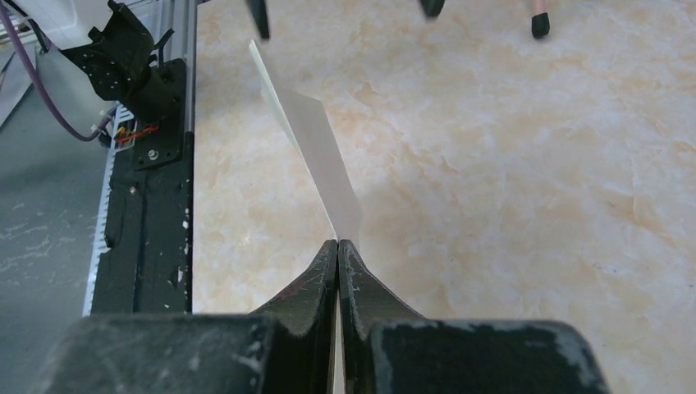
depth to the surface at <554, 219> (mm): 342
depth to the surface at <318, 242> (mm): 383
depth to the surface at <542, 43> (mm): 438
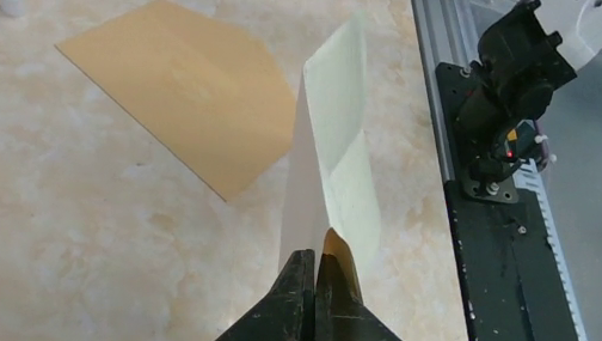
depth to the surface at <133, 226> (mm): 413
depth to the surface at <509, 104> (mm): 516
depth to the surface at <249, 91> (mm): 533
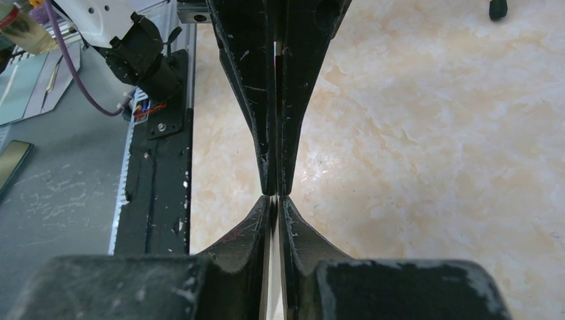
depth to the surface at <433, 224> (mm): 307
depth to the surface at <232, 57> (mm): 94
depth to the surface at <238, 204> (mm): 390
